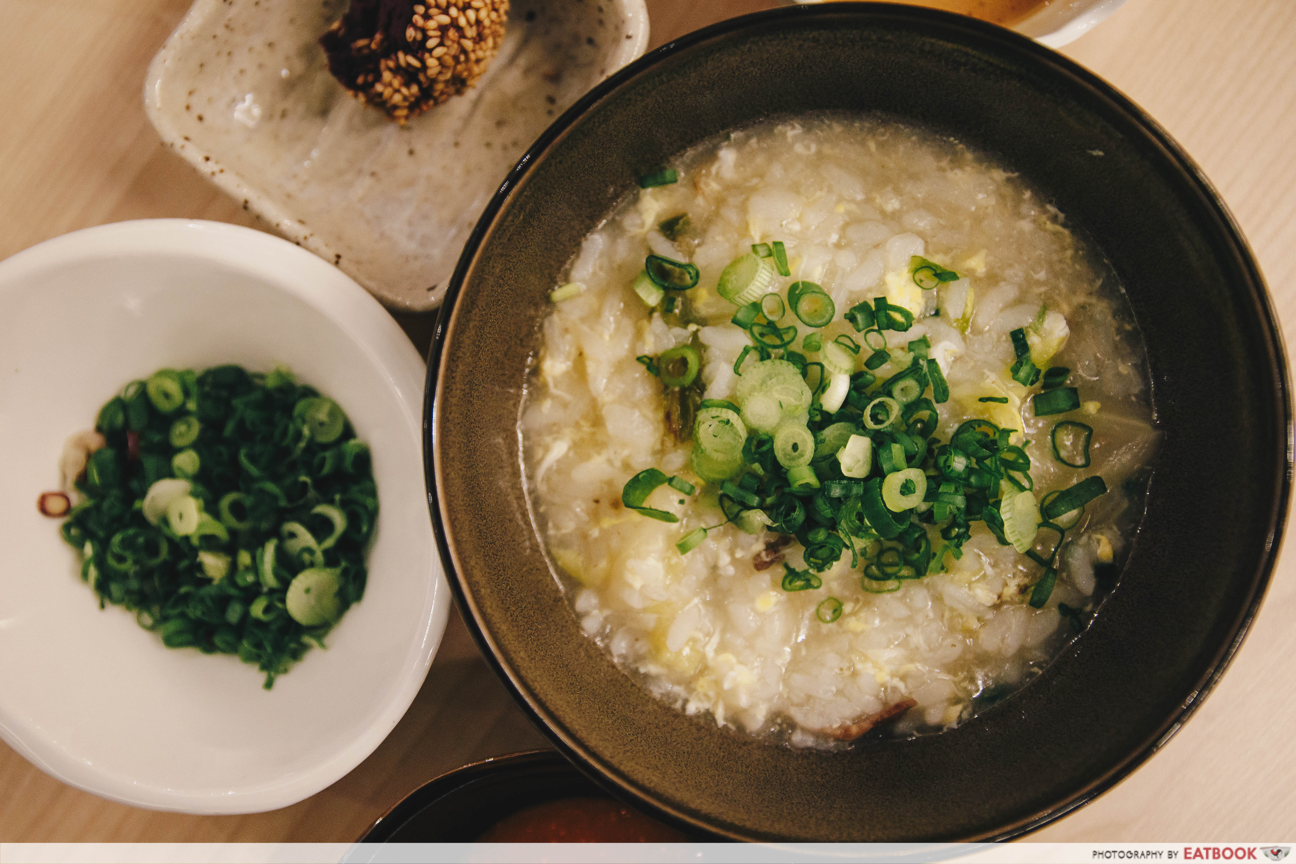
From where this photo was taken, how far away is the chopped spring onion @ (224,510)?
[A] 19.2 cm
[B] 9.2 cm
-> A
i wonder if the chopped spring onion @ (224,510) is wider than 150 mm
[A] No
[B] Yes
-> A
